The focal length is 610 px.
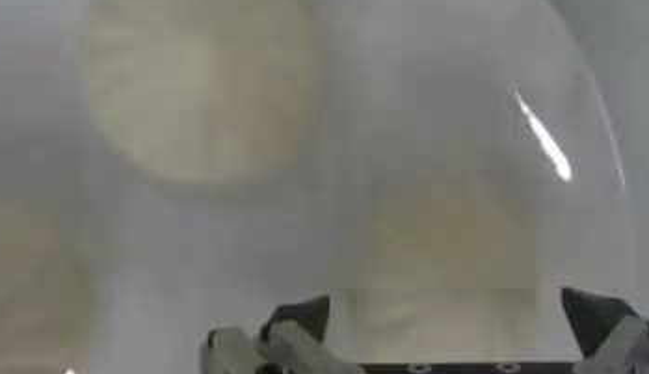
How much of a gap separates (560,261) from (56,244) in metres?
0.191

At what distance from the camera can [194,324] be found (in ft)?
0.762

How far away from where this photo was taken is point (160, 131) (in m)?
0.227

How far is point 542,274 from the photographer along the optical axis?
24.9 centimetres

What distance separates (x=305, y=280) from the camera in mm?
238

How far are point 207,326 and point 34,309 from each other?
5.6 cm

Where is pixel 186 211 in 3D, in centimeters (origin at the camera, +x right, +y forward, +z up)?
(-4.8, 23.0, -0.8)

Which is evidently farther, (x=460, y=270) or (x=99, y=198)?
(x=460, y=270)

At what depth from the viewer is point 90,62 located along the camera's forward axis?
0.723 ft

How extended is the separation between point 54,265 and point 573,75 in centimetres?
20.2

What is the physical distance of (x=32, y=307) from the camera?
22.3cm

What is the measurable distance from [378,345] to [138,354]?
0.087 m

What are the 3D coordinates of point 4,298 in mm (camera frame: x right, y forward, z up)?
(-104, 221, -36)

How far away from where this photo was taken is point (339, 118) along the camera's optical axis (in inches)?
9.36

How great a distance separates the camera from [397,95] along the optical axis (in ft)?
0.787

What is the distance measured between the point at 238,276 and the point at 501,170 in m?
0.111

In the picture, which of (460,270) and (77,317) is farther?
(460,270)

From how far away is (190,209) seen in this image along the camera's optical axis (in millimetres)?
230

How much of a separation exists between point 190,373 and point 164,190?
0.066 meters

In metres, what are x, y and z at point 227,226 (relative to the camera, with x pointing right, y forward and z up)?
(-0.034, 0.233, -0.014)

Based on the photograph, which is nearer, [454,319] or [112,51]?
[112,51]
